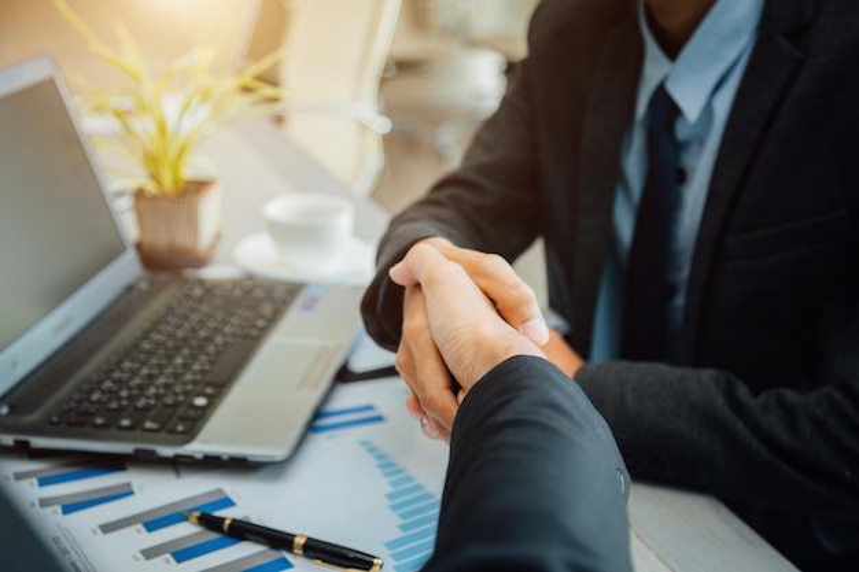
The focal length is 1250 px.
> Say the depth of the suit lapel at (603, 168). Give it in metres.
1.3
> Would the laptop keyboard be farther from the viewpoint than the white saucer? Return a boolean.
False
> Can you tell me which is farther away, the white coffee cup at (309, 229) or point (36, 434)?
white coffee cup at (309, 229)
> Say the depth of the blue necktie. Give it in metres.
1.2
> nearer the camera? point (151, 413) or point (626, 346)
point (151, 413)
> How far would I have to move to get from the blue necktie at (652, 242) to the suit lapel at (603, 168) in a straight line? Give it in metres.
0.1
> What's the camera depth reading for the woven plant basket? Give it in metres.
1.3
